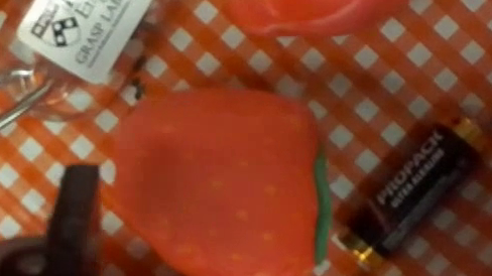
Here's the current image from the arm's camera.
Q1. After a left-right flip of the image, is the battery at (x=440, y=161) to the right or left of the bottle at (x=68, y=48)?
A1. left

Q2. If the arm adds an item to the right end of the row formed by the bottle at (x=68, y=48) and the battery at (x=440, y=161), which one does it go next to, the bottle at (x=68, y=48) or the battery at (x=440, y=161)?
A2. the battery

